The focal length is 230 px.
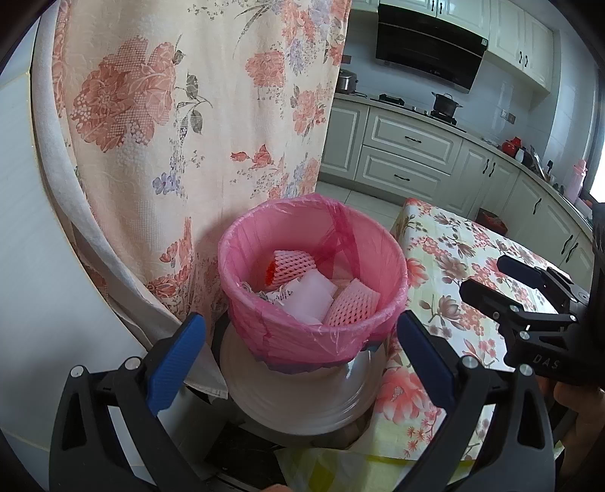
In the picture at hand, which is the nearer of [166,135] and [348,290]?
[166,135]

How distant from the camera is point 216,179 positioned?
29.9cm

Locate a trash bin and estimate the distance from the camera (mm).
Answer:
[265, 333], 220 mm

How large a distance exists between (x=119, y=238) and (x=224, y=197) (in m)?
0.188

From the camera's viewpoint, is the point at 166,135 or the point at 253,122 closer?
the point at 166,135

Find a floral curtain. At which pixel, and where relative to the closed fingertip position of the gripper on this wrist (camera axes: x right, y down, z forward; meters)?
(189, 133), offset (-0.126, -0.166, 0.088)

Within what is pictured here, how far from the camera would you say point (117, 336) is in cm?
16.7

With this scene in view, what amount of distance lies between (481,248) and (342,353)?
0.497 meters

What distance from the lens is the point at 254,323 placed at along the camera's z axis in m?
0.219

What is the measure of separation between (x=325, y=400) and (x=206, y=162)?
397mm

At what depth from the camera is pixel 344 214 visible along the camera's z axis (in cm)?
36.2

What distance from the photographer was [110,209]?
0.147m

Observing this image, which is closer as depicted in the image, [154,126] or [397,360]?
[154,126]

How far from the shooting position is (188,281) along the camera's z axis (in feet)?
0.799

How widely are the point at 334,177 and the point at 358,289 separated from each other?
1.702 m

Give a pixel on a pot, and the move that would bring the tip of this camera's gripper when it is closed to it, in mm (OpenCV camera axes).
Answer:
(446, 104), offset (1149, -1175, 1177)

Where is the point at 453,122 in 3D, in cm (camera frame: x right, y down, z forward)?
(120.2, -99.9, 134.4)

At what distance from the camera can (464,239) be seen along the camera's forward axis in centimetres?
47.1

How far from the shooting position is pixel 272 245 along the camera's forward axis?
1.285ft

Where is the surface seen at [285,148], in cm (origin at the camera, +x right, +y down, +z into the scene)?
(-3.1, -20.5, 44.6)
